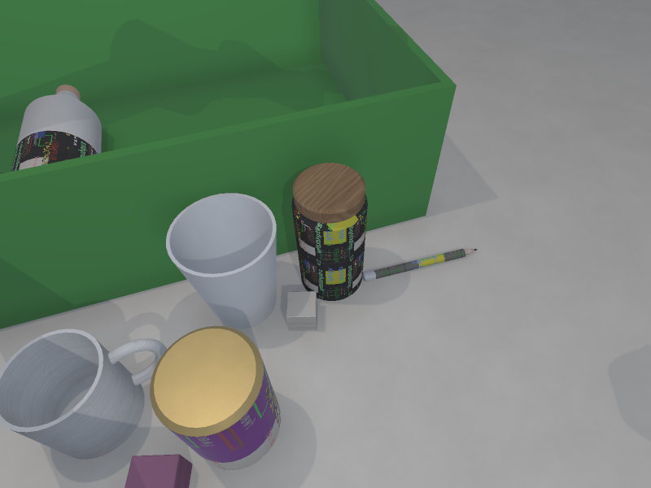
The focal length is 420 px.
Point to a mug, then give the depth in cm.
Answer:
(64, 382), 36.4 cm

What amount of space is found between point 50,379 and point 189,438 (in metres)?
0.172

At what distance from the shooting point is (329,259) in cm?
36.8

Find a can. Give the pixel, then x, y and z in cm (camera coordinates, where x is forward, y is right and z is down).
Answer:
[216,397], at (26.2, -6.8, 9.6)

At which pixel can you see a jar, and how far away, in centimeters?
(330,228), 33.7 centimeters

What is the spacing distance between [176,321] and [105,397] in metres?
0.117

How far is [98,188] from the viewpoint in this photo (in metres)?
0.334

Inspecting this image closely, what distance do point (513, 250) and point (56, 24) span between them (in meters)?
0.664

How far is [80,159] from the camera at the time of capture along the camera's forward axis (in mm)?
318

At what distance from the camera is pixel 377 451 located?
1.118ft

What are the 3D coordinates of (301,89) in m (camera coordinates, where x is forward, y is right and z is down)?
(0.674, -0.039, -0.250)

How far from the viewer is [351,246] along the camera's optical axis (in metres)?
0.362

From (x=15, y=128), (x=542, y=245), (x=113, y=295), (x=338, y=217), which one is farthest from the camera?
(x=15, y=128)

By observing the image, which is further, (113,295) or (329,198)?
(113,295)

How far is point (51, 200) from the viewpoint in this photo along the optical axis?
0.329 m

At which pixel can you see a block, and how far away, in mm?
[302, 311], 392 mm

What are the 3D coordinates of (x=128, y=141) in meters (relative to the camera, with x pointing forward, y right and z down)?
(0.602, -0.283, -0.148)

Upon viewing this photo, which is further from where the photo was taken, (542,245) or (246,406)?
(542,245)

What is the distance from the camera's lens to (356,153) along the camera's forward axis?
1.282 ft

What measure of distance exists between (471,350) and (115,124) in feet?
1.914

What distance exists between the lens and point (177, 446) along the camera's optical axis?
34.7cm
